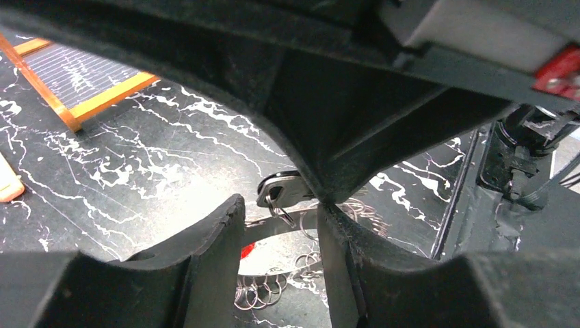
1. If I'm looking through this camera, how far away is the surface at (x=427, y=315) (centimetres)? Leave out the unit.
4.1
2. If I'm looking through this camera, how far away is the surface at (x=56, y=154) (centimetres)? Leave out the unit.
33.6
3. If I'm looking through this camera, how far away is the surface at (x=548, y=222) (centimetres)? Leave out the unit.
30.9
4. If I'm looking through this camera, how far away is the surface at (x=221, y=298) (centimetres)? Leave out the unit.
9.2
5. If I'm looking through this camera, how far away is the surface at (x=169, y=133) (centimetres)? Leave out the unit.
35.9
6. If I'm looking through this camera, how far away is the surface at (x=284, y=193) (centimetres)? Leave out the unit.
12.3
